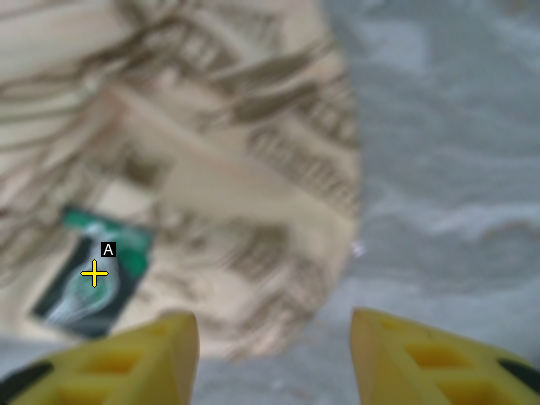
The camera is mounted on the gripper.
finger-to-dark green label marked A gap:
99 mm.
